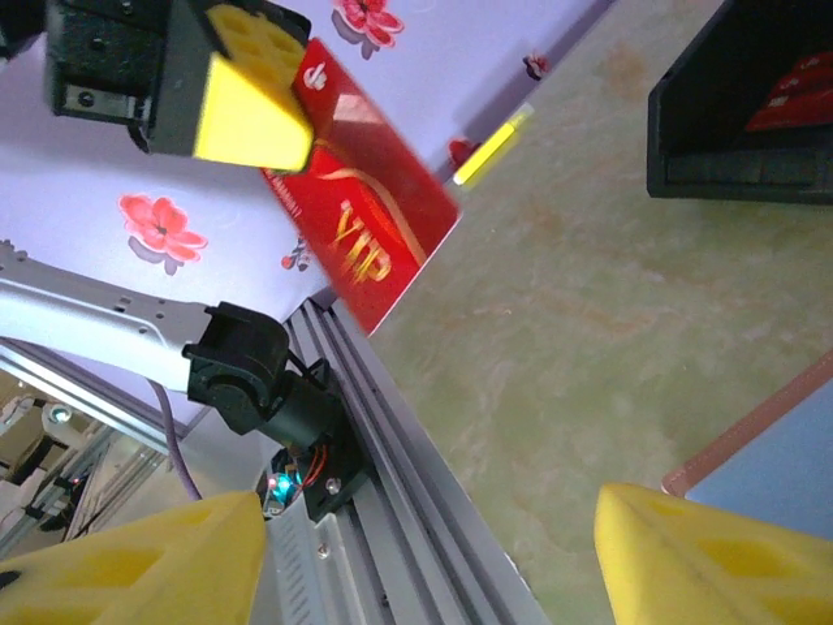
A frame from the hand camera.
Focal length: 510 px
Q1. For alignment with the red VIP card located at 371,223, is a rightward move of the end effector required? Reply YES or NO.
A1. NO

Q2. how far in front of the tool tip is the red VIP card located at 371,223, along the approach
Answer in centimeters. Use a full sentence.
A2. Ignoring sideways offset, the red VIP card located at 371,223 is ahead of the fingertips along the gripper's axis by 8.3 centimetres.

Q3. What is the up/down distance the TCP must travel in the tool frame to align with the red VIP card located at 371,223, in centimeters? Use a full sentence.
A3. Seen from the wrist camera, the red VIP card located at 371,223 sits off the gripper axis vertically, at 3.2 centimetres up.

